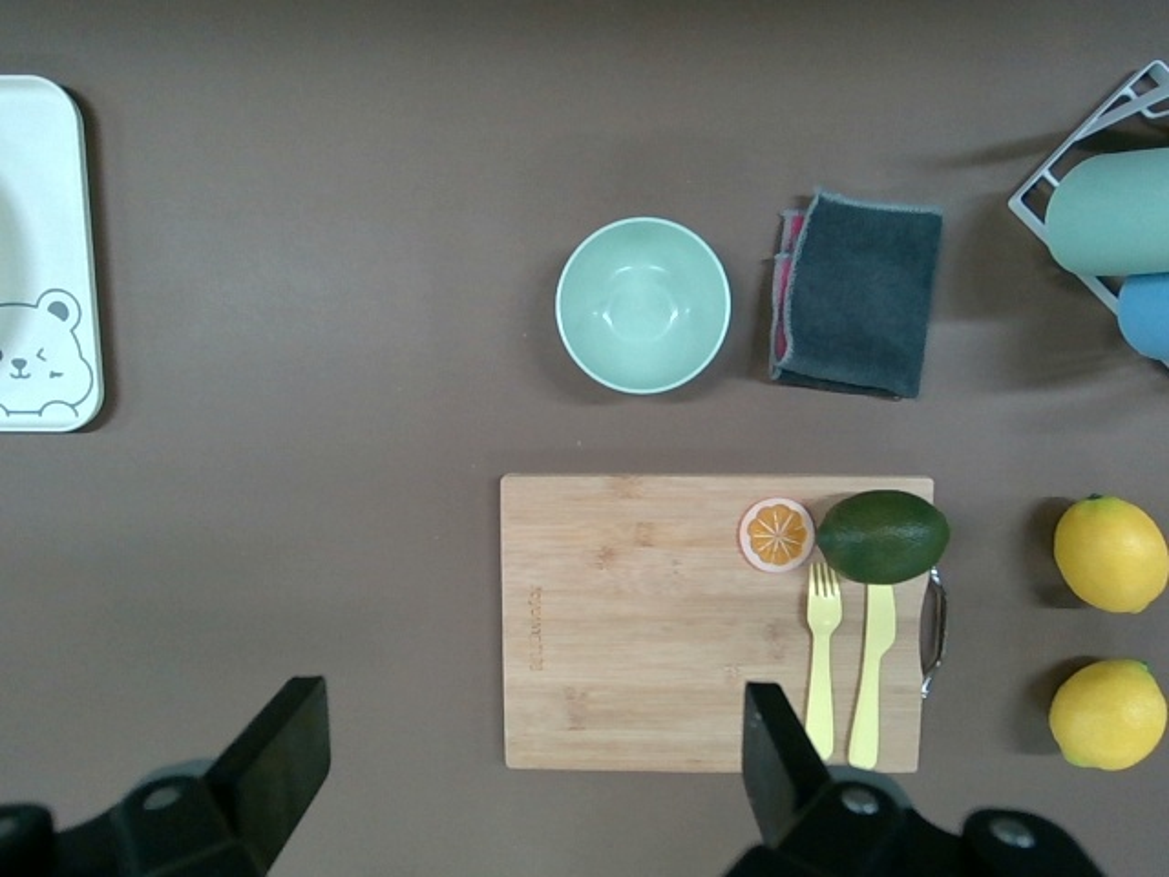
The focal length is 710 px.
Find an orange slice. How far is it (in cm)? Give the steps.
Position in the image: (777, 530)
Edges: (776, 497), (776, 570)
Size in pixels = 570 − 497 = 73 px
True size ≈ 5.6 cm
Distance from the camera = focal length × true size / size in pixels = 710 × 5.6 / 73 = 54.5 cm
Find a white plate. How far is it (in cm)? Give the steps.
Position in the image: (50, 351)
Edges: (51, 83), (51, 430)
Size in pixels = 430 − 83 = 347 px
True size ≈ 26.4 cm
Distance from the camera = focal length × true size / size in pixels = 710 × 26.4 / 347 = 54.0 cm
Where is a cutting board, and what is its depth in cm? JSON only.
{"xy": [643, 622], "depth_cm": 54.8}
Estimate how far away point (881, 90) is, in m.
0.52
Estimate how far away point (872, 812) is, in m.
0.10
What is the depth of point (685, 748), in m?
0.56
